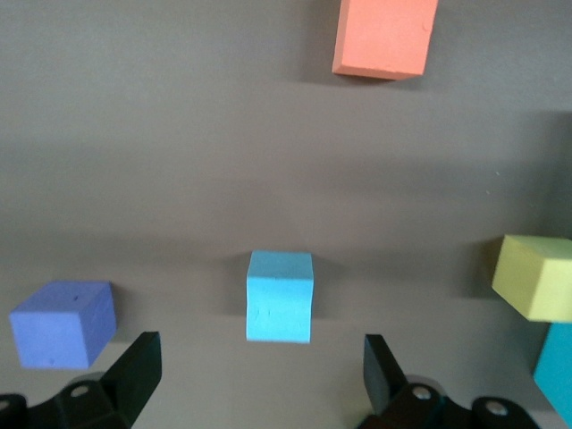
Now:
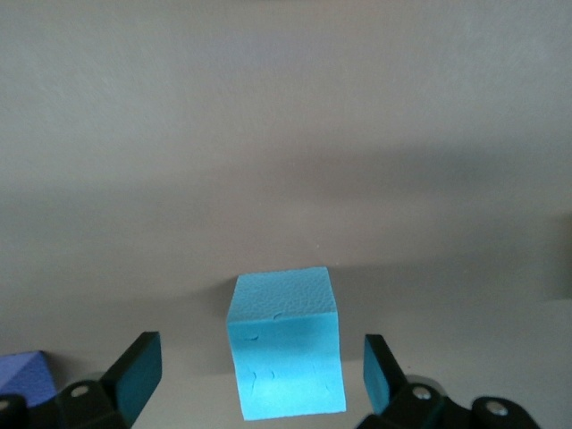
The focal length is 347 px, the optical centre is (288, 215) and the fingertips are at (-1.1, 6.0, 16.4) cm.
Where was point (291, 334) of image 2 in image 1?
[283, 290]
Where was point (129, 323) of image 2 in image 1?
[174, 273]
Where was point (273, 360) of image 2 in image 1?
[270, 304]
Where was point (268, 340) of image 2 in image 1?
[269, 291]
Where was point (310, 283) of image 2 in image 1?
[299, 261]
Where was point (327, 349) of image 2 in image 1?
[304, 302]
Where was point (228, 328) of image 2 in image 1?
[247, 281]
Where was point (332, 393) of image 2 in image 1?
[303, 330]
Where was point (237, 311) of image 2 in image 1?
[252, 272]
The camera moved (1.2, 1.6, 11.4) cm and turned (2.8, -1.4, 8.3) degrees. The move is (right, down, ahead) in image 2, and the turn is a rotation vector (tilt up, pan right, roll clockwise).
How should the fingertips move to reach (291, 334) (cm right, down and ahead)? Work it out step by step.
Same point in image 1: (283, 290)
Lens distortion: small
Corrected for the turn = (283, 290) rotated by (-2.8, 1.4, -8.3) degrees = (304, 307)
Disparity in y = 307 - 334 = -27 px
Pixels from centre = 307 - 215 = 92 px
Depth = (focal length × move down - pixels from centre × move ahead) / disparity = (347 × 1.6 - 92 × 11.4) / (-27) = (555.2 - 1048.8) / (-27) = -493.6 / (-27) = 18.3 cm
Right of the camera = (x - centre x) × depth / focal length = (291 - 288) × 18.3 / 347 = 0.2 cm
Down from the camera = (y - centre y) × depth / focal length = (334 - 215) × 18.3 / 347 = 6.3 cm
From the fingertips = (right, down, depth) - fingertips = (0.2, 6.3, 18.3) - (-1.1, 6.0, 16.4) = (1.3, 0.3, 1.9) cm
If I closed now, would that point be between the fingertips? no
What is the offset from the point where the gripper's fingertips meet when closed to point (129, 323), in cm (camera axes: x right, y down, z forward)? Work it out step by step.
Same point in image 1: (174, 273)
Lens distortion: small
Corrected for the turn = (174, 273) rotated by (-2.8, 1.4, -8.3) degrees = (193, 305)
Disparity in x = 193 - 129 = 64 px
Pixels from centre = 193 - 288 = -95 px
Depth = (focal length × move right - pixels from centre × move ahead) / disparity = (347 × 1.2 - (-95) × 11.4) / 64 = (416.4 - (-1083)) / 64 = 1499.4 / 64 = 23.4 cm
Right of the camera = (x - centre x) × depth / focal length = (129 - 288) × 23.4 / 347 = -10.7 cm
Down from the camera = (y - centre y) × depth / focal length = (323 - 215) × 23.4 / 347 = 7.3 cm
From the fingertips = (right, down, depth) - fingertips = (-10.7, 7.3, 23.4) - (-1.1, 6.0, 16.4) = (-9.6, 1.3, 7.0) cm
If I closed now, would that point be between the fingertips? no
